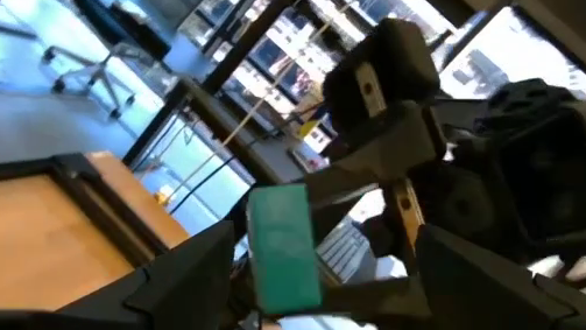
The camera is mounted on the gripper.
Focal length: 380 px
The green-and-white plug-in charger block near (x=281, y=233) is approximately 17 mm in width.
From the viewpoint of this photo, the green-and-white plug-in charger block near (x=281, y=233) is 108 mm away.
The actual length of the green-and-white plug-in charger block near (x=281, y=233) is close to 35 mm.
